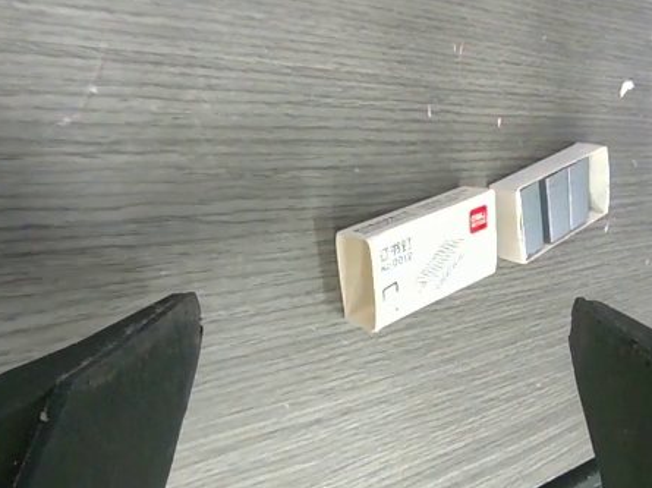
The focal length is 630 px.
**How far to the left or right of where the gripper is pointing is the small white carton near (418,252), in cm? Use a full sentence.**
The horizontal offset in the image from the tool tip to the small white carton near (418,252) is 1.1 cm right.

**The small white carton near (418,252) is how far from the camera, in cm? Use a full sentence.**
The camera sees the small white carton near (418,252) at a depth of 19.2 cm.

